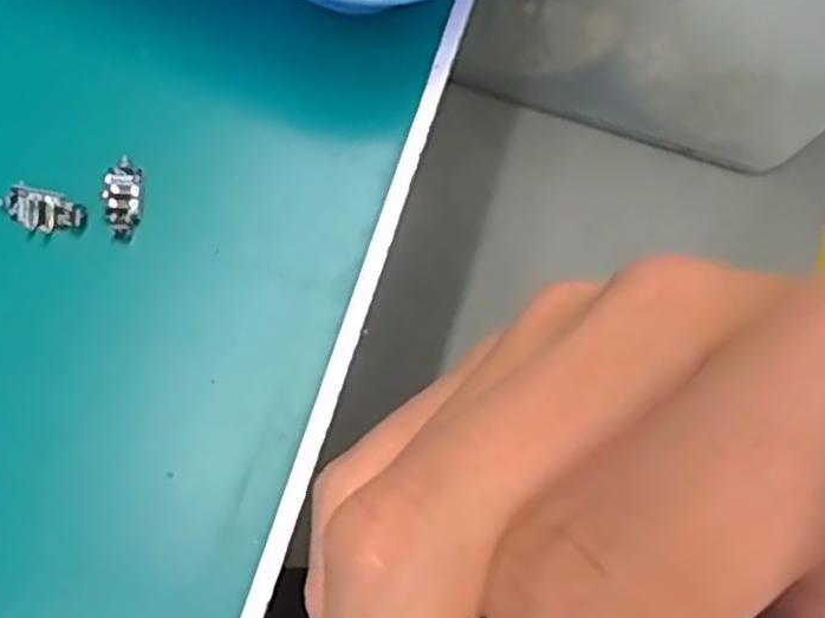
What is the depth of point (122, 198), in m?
0.260
